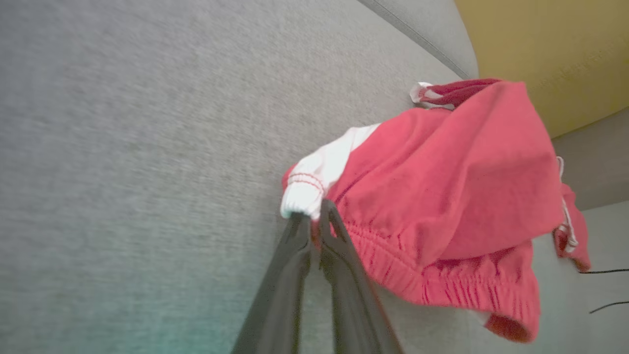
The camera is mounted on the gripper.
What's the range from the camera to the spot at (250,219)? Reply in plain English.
Maybe 11.3 centimetres.
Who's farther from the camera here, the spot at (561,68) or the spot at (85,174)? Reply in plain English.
Farther: the spot at (561,68)
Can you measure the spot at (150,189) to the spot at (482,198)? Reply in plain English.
Close to 15.7 centimetres.
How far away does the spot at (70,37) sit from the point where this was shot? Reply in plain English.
9.5 centimetres or so.
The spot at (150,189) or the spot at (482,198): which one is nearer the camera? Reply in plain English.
Closer: the spot at (150,189)
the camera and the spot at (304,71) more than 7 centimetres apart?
Yes.
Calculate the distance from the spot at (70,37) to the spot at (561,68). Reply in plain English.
Just about 83.5 centimetres.
